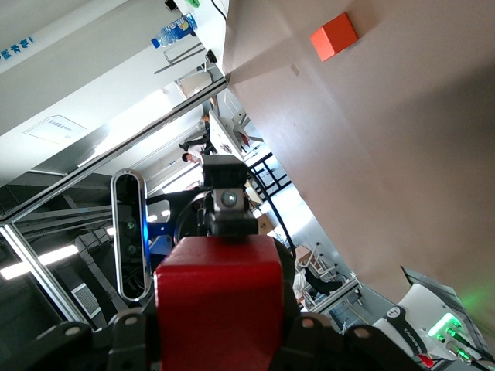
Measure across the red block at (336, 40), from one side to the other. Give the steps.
Actual span ≈ 4.7 cm
Edges: (326, 24), (342, 50)
Apparent span = √((342 − 326)² + (50 − 24)²) = 31 px
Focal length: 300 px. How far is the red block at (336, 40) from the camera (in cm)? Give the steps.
Distance = focal length × actual span ÷ apparent span = 300 × 4.7 ÷ 31 = 45.5 cm
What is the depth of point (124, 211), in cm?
31.1
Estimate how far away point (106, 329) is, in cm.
11.6
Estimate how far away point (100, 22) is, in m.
2.187
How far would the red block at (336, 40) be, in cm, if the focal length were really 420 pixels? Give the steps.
Distance = focal length × actual span ÷ apparent span = 420 × 4.7 ÷ 31 = 63.7 cm
